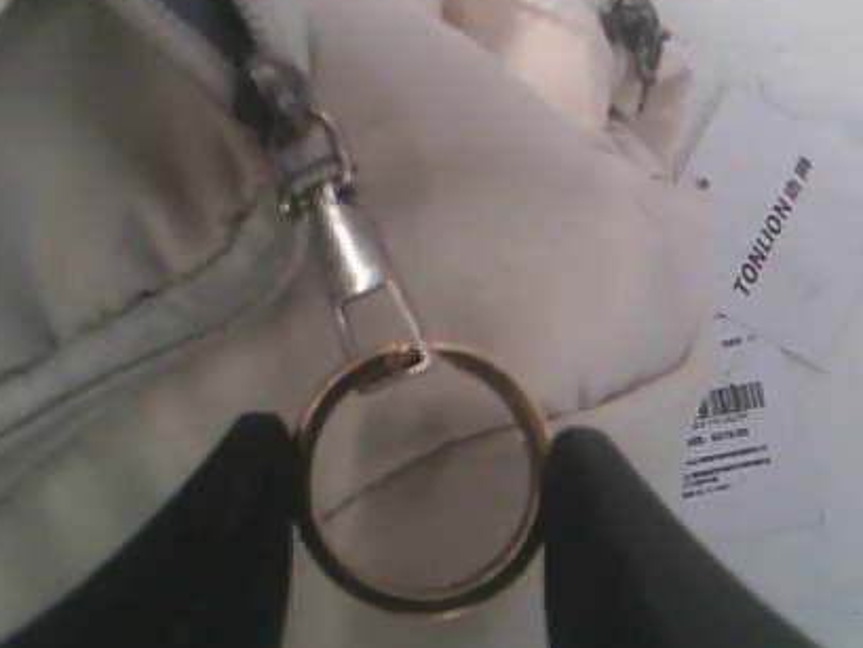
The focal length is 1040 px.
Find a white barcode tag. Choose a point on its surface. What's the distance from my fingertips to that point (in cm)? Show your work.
Where the fingertips would meet: at (418, 503), depth ≈ 12.0 cm
White barcode tag: at (748, 482), depth ≈ 32.0 cm
Ahead = object depth - fingertip depth = 32.0 - 12.0 = 20.0 cm
Right of the fingertips ≈ 10.0 cm
Down from the fingertips ≈ 4.6 cm
Straight-line distance = sqrt(ahead^2 + right^2 + down^2) = sqrt(20.0^2 + 10.0^2 + 4.6^2) = 22.8 cm
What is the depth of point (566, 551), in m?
0.101
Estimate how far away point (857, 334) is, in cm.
32.7
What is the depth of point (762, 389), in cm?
32.4
